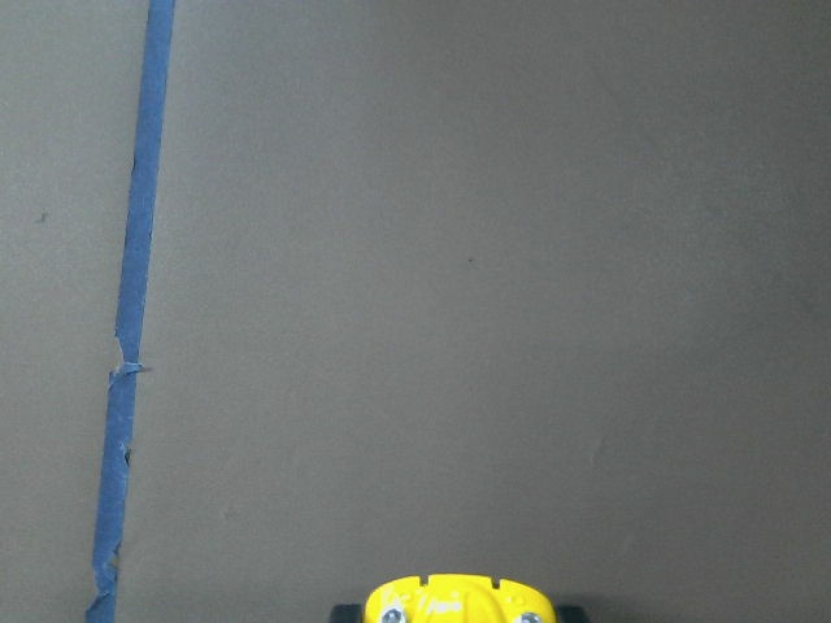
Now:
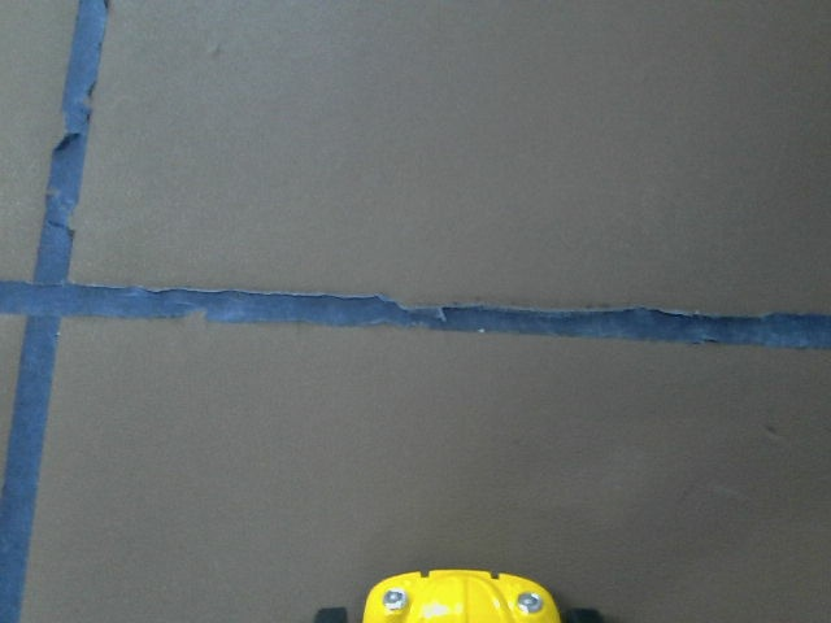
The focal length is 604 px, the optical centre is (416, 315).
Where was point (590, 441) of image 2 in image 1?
out of view
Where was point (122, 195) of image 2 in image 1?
out of view
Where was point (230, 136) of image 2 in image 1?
[243, 596]
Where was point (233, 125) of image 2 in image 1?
[245, 584]
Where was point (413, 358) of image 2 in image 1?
out of view
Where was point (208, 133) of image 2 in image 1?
[223, 591]
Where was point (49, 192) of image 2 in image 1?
out of view
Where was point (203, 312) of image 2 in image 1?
out of view
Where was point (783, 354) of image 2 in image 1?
out of view
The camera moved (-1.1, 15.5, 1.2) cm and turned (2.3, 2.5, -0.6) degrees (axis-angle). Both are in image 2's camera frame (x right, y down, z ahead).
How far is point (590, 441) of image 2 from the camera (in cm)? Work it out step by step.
In image 1: out of view, so can't triangulate
Estimated depth ≈ 16.1 cm
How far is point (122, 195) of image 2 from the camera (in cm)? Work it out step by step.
In image 1: out of view, so can't triangulate
Estimated depth ≈ 18.0 cm
